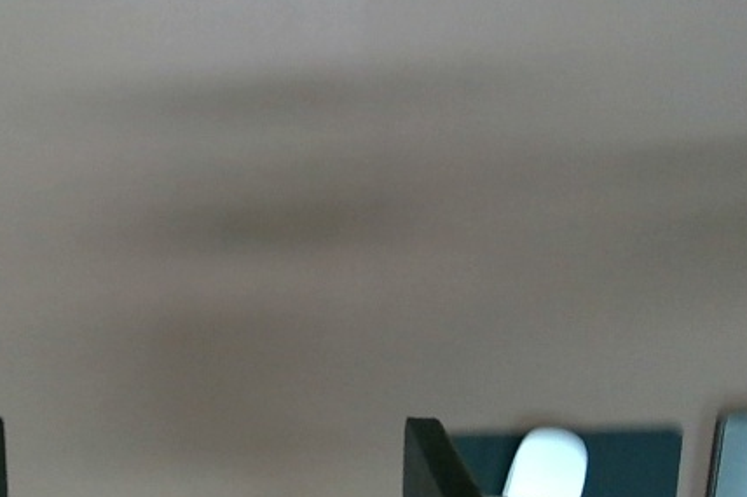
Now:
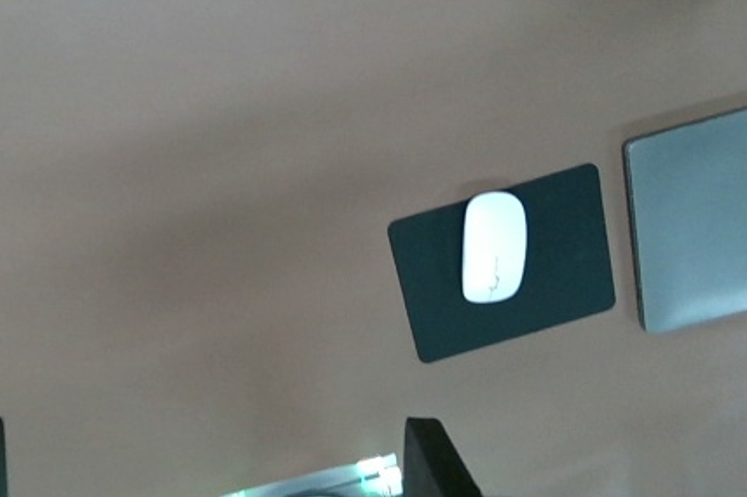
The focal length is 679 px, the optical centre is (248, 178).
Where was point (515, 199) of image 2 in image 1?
[581, 443]
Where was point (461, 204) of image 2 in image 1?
[517, 435]
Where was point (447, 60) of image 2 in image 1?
[541, 280]
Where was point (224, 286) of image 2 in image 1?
[235, 451]
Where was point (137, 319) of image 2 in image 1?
[135, 461]
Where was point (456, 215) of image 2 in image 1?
[508, 443]
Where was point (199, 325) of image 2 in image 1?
[200, 482]
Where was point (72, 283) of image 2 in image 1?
[75, 409]
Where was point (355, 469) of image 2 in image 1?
out of view
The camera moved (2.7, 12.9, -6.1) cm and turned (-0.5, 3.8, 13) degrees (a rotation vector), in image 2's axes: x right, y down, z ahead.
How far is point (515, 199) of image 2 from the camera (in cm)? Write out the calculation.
In image 1: (581, 443)
Lens distortion: small
With the camera's turn undone = (581, 443) rotated by (0.5, -3.8, -13) degrees = (574, 354)
Disparity in y = 354 − 199 = 155 px
Pixels from centre = 354 − 178 = 176 px
Depth = (focal length × move down − pixels from centre × move ahead) / disparity = (679 × 12.9 − 176 × (-6.1)) / 155 = (8759.1 − (-1073.6)) / 155 = 9832.7 / 155 = 63.4 cm
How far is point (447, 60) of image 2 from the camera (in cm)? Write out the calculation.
In image 1: (541, 280)
Lens distortion: small
With the camera's turn undone = (541, 280) rotated by (0.5, -3.8, -13) degrees = (503, 210)
Disparity in y = 210 − 60 = 150 px
Pixels from centre = 210 − 178 = 32 px
Depth = (focal length × move down − pixels from centre × move ahead) / disparity = (679 × 12.9 − 32 × (-6.1)) / 150 = (8759.1 − (-195.2)) / 150 = 8954.3 / 150 = 59.7 cm
